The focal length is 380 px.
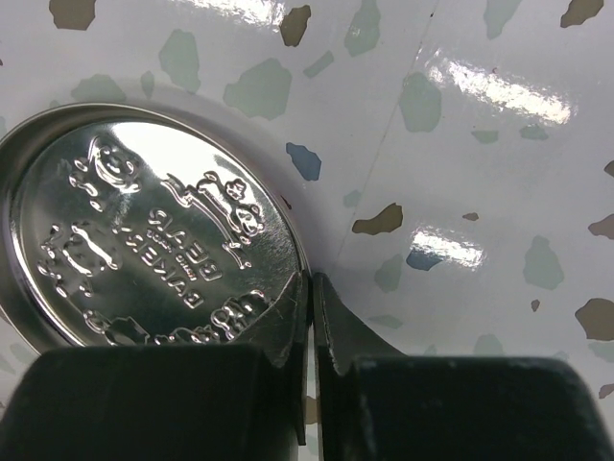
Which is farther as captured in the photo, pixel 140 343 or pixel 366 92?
pixel 140 343

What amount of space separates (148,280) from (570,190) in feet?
0.543

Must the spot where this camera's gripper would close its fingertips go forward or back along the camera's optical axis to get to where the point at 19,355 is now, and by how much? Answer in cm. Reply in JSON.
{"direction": "forward", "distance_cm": 4.9}

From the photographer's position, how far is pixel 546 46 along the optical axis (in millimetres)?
109

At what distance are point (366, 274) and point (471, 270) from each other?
39mm

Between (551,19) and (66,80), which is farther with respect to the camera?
(66,80)

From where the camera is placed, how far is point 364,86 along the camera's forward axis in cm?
12.1

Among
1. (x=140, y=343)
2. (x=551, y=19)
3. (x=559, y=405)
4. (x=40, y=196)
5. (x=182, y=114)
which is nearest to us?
(x=559, y=405)

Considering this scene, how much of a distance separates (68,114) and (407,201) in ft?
0.411

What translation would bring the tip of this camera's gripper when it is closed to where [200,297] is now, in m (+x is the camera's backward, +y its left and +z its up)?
(-0.012, 0.048, -0.008)

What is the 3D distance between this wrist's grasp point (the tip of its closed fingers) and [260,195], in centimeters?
3.9

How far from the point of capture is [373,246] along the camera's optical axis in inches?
5.64

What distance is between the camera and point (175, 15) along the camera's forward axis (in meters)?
0.121

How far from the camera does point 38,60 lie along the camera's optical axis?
0.437ft

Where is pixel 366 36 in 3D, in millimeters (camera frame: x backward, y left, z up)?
(-115, -16, 61)

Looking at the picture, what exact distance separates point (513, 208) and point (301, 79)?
3.33 inches

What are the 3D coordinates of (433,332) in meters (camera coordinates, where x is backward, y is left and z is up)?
(-0.155, -0.049, -0.040)

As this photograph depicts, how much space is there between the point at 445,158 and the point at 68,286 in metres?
0.170

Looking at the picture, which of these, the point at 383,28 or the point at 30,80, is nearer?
the point at 383,28

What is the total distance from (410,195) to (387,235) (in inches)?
0.68

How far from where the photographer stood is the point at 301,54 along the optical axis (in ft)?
0.394

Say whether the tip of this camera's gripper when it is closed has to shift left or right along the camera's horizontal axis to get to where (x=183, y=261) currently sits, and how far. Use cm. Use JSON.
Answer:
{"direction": "left", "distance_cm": 5.3}

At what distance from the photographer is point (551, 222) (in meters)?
0.130

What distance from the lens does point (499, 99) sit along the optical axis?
11.7cm

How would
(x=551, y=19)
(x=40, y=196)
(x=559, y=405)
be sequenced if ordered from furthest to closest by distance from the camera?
(x=40, y=196) > (x=551, y=19) > (x=559, y=405)

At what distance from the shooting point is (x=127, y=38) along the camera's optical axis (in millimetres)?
126

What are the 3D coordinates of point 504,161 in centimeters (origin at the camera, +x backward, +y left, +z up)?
(-12.4, -6.3, 2.5)
